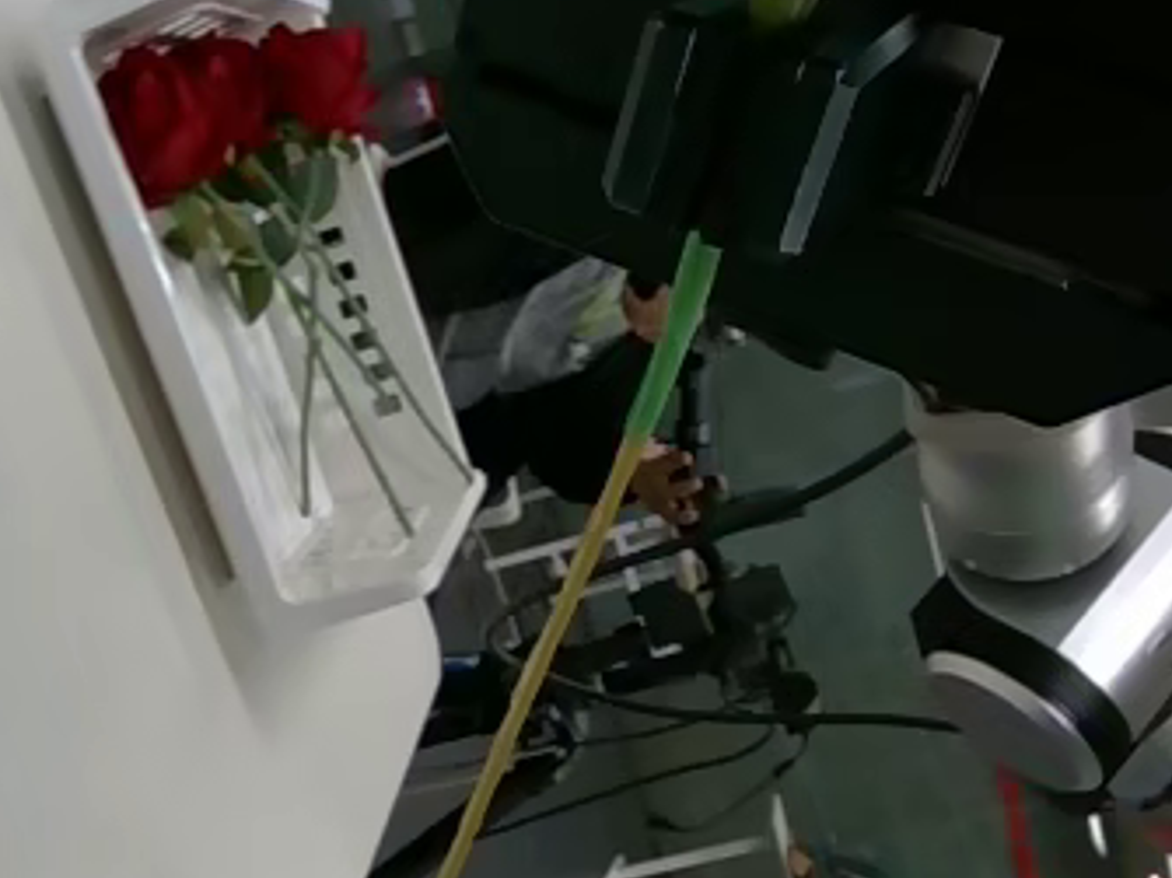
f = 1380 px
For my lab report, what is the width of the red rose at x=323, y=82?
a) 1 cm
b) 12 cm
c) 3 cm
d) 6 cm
d) 6 cm
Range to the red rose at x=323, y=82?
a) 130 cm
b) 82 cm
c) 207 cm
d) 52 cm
b) 82 cm
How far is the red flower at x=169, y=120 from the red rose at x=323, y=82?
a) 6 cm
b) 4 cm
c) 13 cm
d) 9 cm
c) 13 cm
